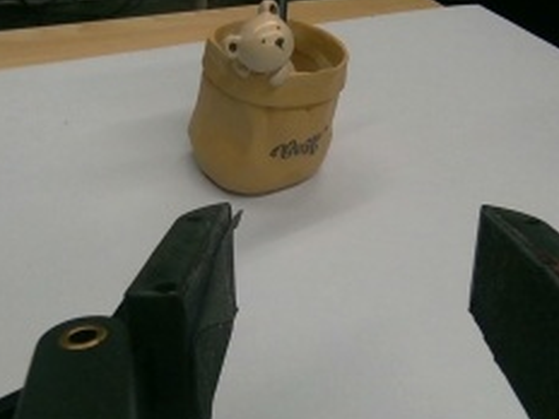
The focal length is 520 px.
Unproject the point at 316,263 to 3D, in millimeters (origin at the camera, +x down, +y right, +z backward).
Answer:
(29, 20, -275)

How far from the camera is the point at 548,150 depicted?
412 mm

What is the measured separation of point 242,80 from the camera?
260mm

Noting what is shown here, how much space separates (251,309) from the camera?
24.5 centimetres

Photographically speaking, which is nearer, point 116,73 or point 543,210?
point 543,210

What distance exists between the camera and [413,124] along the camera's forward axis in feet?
1.339

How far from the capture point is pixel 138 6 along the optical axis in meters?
2.033

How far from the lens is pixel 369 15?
56.8 cm

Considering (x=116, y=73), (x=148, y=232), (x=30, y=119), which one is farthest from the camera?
(x=116, y=73)

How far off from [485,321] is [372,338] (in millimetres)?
153

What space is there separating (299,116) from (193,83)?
146 mm

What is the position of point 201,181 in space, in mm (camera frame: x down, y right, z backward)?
(-16, -46, -311)

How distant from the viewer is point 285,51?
246 millimetres

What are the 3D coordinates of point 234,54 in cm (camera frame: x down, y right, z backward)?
(-7.2, -2.0, -24.5)

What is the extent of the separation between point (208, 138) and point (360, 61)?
0.785ft

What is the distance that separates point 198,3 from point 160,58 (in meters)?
1.449

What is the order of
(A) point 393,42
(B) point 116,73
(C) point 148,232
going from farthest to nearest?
(A) point 393,42 > (B) point 116,73 > (C) point 148,232

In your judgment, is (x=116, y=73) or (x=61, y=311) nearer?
(x=61, y=311)

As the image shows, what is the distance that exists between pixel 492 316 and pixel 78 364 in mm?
70

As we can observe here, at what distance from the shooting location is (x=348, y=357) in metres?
0.233

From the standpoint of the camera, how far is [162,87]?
1.255ft

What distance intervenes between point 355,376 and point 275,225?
9.9 centimetres

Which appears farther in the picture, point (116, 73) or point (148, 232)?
point (116, 73)
